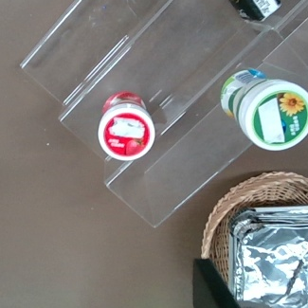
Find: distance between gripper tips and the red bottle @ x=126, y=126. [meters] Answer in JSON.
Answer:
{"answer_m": 0.206}
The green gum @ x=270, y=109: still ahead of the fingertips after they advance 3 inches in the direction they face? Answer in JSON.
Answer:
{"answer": true}
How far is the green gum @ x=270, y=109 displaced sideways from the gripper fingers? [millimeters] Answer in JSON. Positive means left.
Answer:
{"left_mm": -132}
